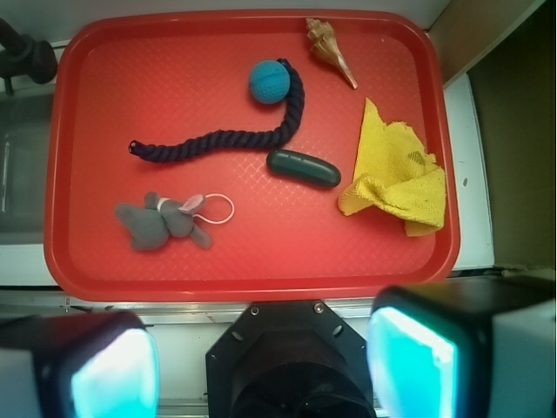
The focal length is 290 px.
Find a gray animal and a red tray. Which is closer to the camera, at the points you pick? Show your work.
Gray animal: at (160, 222), depth ~ 25.0 cm
Red tray: at (260, 260), depth ~ 28.4 cm
Compare the depths: 25.0 < 28.4
Answer: gray animal
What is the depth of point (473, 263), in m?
0.290
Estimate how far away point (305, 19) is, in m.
0.298
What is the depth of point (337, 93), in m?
0.301
